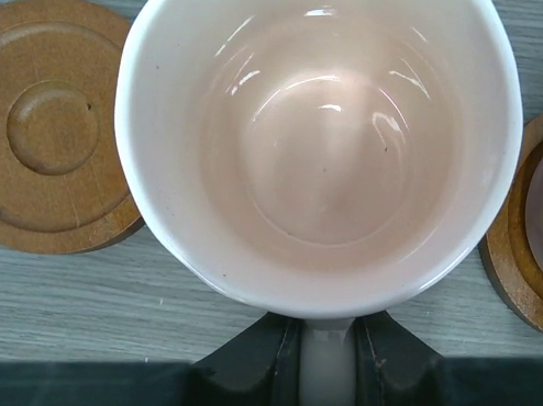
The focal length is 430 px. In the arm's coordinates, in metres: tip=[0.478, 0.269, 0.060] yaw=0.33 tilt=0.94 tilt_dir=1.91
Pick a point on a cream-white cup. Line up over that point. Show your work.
Cream-white cup: at (320, 200)
Going straight down, the gripper lands at: (328, 292)
Offset right in the image ≈ -0.003 m
Offset up in the image ≈ 0.029 m
Image right, in the arm's axes = (cos(yaw), sin(yaw)) = (cos(0.33), sin(0.33)) = (0.946, 0.324)
Image up, in the arm's axes = (-sin(yaw), cos(yaw)) = (-0.324, 0.946)
Move = offset right * image right + offset up * image up = -0.003 * (0.946, 0.324) + 0.029 * (-0.324, 0.946) = (-0.012, 0.026) m
Goal = tip + move = (0.478, 0.269) + (-0.012, 0.026) = (0.466, 0.295) m
Distance to move = sqrt((-0.012)^2 + 0.026^2) = 0.029 m
Already lined up (within 0.02 m)? 0.029 >= 0.02, so no
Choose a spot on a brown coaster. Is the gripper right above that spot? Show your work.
Brown coaster: at (61, 198)
Going straight down, the gripper lands at: (328, 292)
Offset right in the image ≈ -0.115 m
Offset up in the image ≈ 0.038 m
Image right, in the arm's axes = (cos(yaw), sin(yaw)) = (cos(0.33), sin(0.33)) = (0.946, 0.324)
Image up, in the arm's axes = (-sin(yaw), cos(yaw)) = (-0.324, 0.946)
Move = offset right * image right + offset up * image up = -0.115 * (0.946, 0.324) + 0.038 * (-0.324, 0.946) = (-0.121, -0.001) m
Goal = tip + move = (0.478, 0.269) + (-0.121, -0.001) = (0.357, 0.268) m
Distance to move = sqrt((-0.121)^2 + (-0.001)^2) = 0.121 m
Lined up (within 0.02 m)? 0.121 >= 0.02, so no
